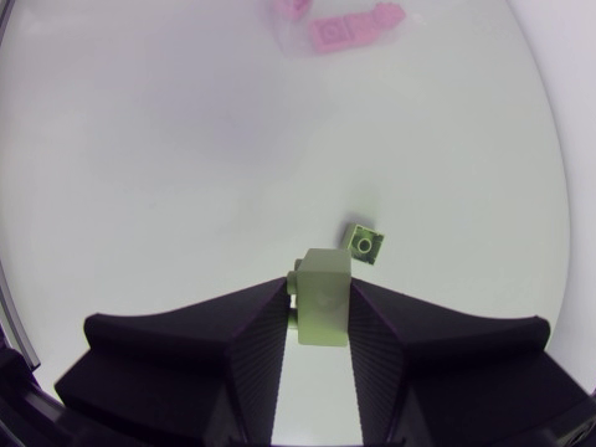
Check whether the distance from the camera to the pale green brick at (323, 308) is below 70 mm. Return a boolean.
false

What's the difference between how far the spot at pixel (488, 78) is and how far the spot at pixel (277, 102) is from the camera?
38 mm

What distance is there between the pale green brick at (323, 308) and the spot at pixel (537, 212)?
418 mm

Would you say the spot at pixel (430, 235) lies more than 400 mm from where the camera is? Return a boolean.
false

